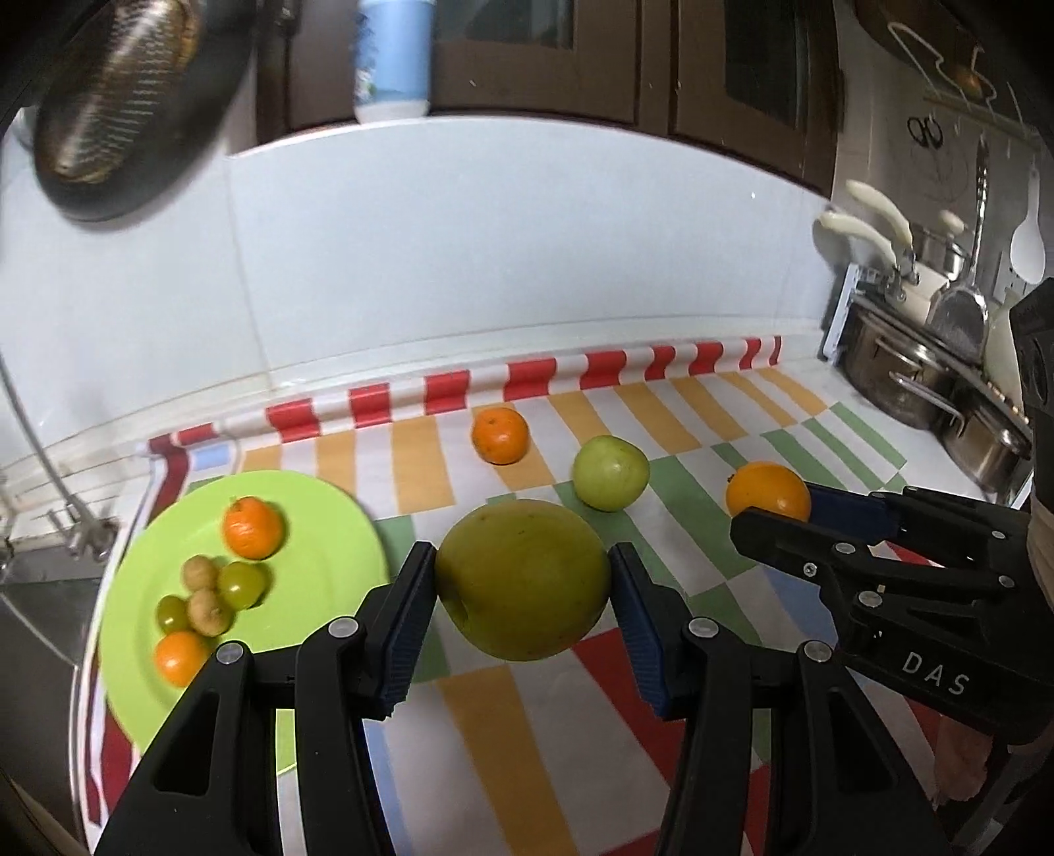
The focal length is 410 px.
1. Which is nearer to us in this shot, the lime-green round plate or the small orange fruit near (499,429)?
the lime-green round plate
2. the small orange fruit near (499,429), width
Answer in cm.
around 4.2 centimeters
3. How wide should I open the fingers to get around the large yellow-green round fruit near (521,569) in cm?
around 4.7 centimeters
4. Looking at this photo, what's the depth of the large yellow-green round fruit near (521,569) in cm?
around 9.5 centimeters
